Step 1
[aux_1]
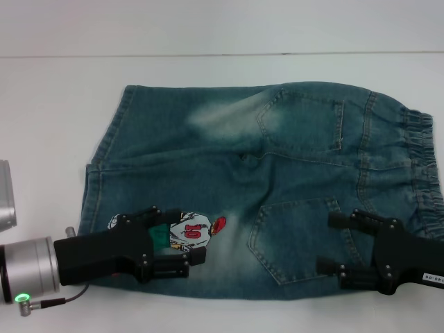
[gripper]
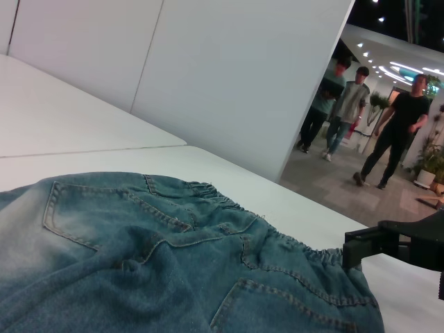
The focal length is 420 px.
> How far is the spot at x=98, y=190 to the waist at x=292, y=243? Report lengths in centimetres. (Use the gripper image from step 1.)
About 23.4 cm
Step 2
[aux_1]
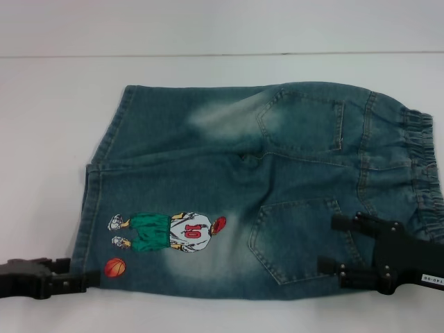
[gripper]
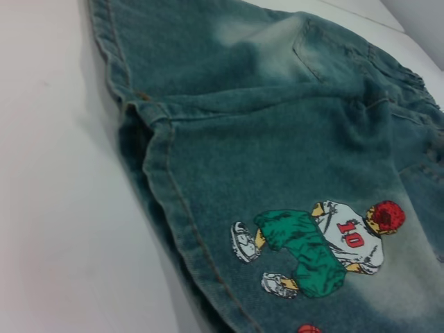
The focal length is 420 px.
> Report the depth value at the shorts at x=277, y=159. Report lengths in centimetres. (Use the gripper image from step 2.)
About 31.0 cm
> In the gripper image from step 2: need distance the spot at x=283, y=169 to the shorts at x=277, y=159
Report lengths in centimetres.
About 0.8 cm
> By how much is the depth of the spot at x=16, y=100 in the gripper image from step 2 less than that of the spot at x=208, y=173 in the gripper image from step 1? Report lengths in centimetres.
50.4 cm
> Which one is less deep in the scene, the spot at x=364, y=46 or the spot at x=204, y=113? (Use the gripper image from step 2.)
The spot at x=204, y=113
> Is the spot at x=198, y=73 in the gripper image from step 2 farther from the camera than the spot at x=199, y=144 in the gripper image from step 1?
No
